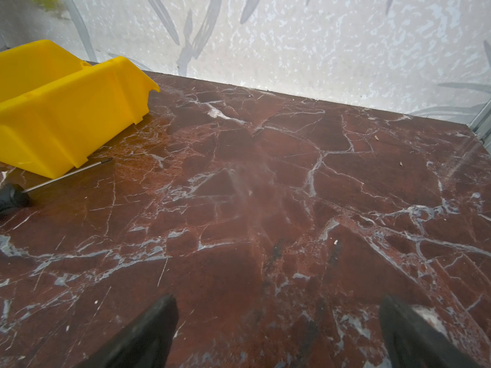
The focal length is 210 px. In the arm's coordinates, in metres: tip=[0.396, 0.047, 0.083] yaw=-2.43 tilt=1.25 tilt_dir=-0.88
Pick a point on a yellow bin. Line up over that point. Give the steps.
Yellow bin: at (63, 104)
Where the gripper would land: (265, 339)
Error right in the picture ≈ -0.207 m
Error up in the picture ≈ 0.168 m
Picture right, in the arm's axes = (cos(yaw), sin(yaw)) = (cos(-2.43), sin(-2.43)) = (-0.757, -0.653)
Picture up, in the arm's axes = (-sin(yaw), cos(yaw)) = (0.653, -0.757)
Move = error right × picture right + error up × picture up = -0.207 × (-0.757, -0.653) + 0.168 × (0.653, -0.757) = (0.266, 0.008) m
Target = tip + move = (0.396, 0.047) + (0.266, 0.008) = (0.662, 0.055) m
Length of the move = √(0.266² + 0.008²) = 0.266 m
Lined up before the move (within 0.02 m)? 0.266 ≥ 0.02, so no
